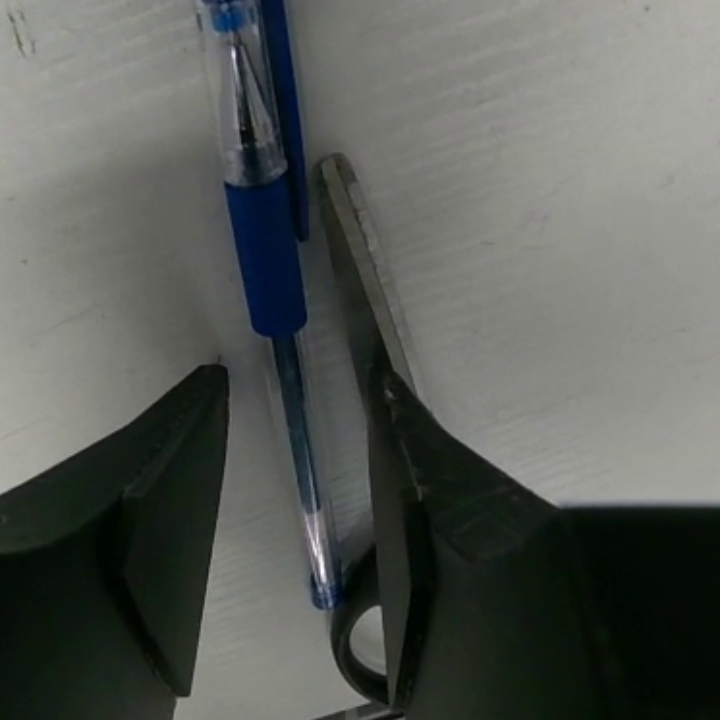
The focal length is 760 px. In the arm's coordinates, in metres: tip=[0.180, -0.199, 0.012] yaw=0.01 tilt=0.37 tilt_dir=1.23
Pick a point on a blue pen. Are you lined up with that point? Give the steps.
Blue pen: pixel (265, 248)
Going straight down, the gripper lands at: (294, 385)
Offset right in the image: about -0.005 m
Offset up in the image: about 0.034 m
Image right, in the arm's axes = (cos(yaw), sin(yaw)) = (cos(0.01), sin(0.01)) = (1.000, 0.010)
Image up, in the arm's axes = (-sin(yaw), cos(yaw)) = (-0.010, 1.000)
Move = offset right * image right + offset up * image up = -0.005 * (1.000, 0.010) + 0.034 * (-0.010, 1.000) = (-0.005, 0.034) m
Goal = tip + move = (0.180, -0.199) + (-0.005, 0.034) = (0.175, -0.165) m
Distance to move = sqrt((-0.005)^2 + 0.034^2) = 0.034 m
Lined up (within 0.02 m)? 0.034 >= 0.02, so no
